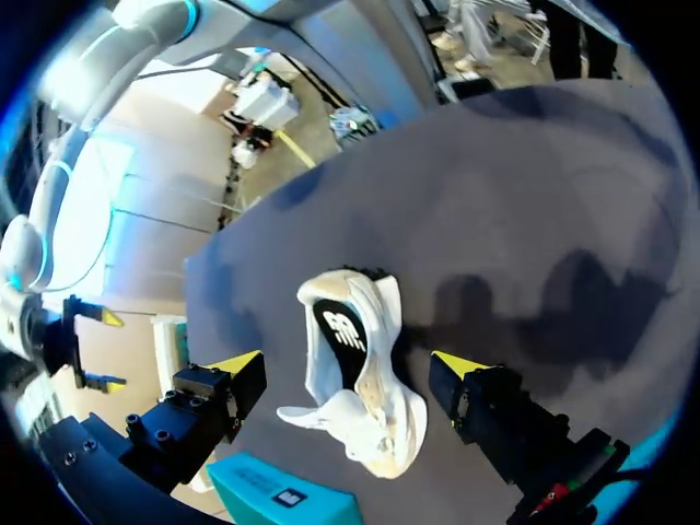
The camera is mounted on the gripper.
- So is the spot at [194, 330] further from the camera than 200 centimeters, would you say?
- No
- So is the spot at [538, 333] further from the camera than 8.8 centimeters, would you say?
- Yes
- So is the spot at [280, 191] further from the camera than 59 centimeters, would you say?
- No
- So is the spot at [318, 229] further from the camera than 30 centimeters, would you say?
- Yes
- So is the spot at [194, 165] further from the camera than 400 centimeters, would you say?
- No
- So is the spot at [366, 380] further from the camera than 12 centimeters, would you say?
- Yes
